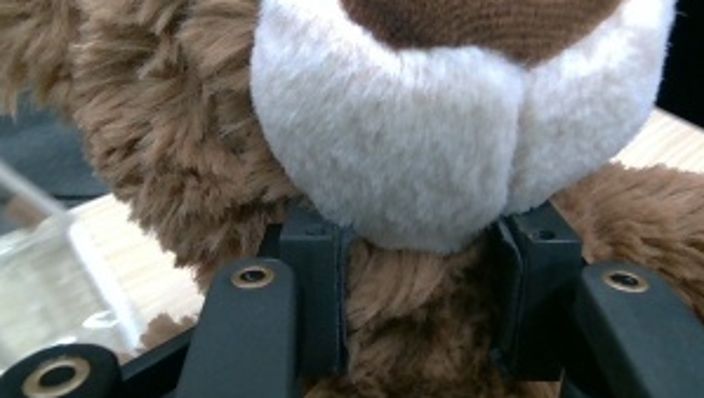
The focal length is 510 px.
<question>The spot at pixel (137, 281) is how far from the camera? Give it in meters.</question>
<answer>Roughly 0.371 meters.</answer>
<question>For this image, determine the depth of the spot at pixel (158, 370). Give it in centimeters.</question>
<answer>Maybe 6.6 centimeters.</answer>
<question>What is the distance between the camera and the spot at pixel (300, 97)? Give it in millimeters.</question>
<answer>It's roughly 74 millimeters from the lens.</answer>
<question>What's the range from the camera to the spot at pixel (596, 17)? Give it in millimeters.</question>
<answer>It's 70 millimeters away.</answer>
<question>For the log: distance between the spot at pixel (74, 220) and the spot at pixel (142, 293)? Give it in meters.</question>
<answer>approx 0.103 meters</answer>
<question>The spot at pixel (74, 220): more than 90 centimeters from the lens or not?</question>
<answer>No</answer>
